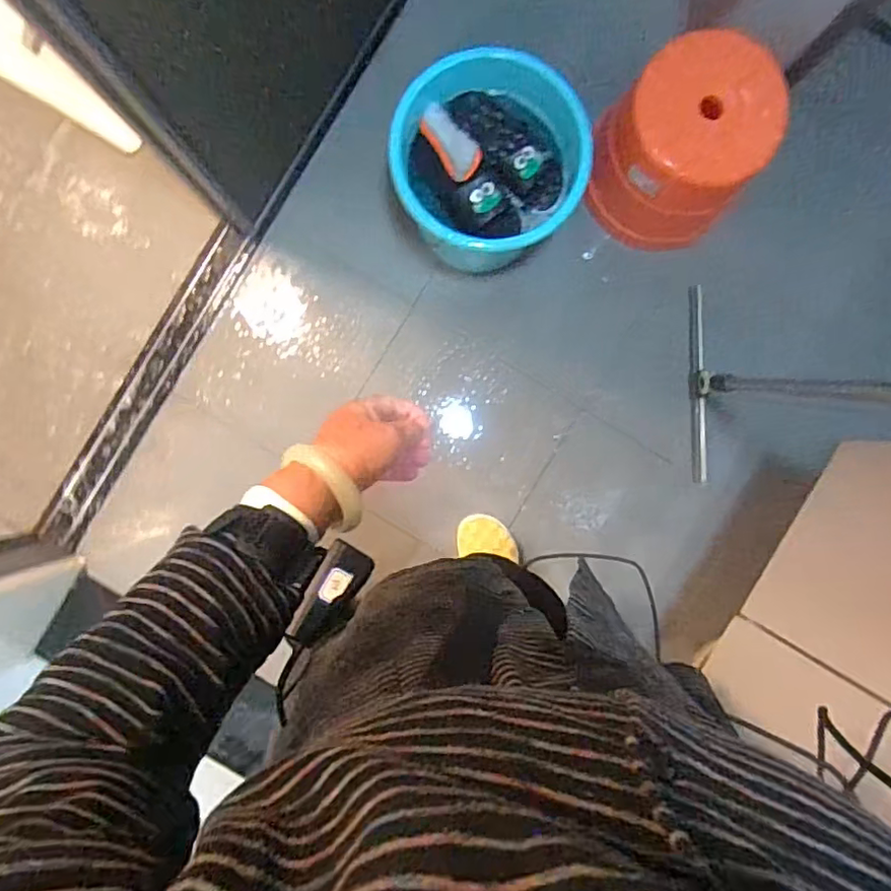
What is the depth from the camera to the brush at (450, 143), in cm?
100.9
